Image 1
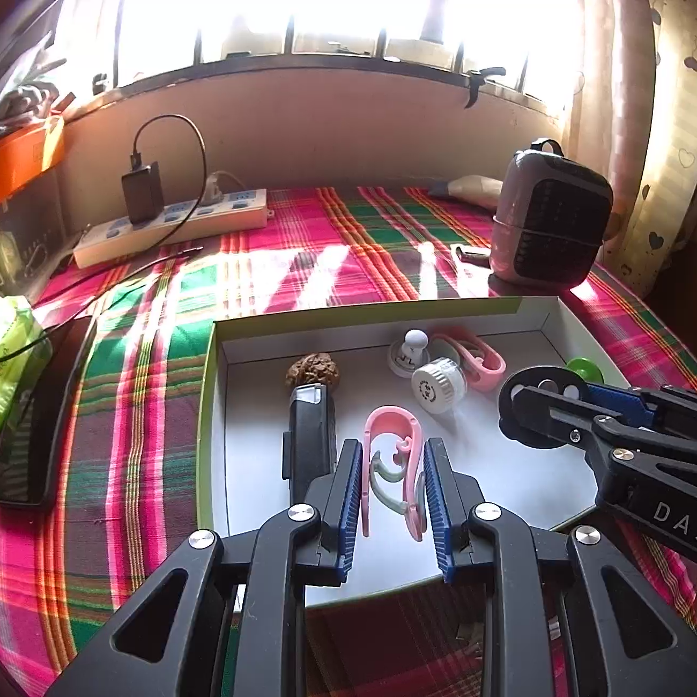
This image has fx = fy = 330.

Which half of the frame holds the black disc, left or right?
Right
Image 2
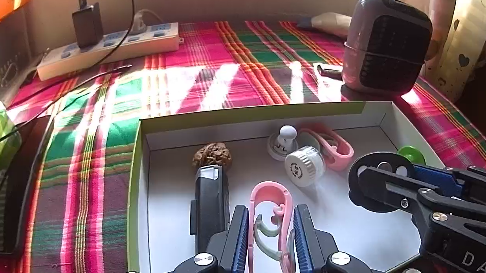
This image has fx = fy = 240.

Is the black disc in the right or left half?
Right
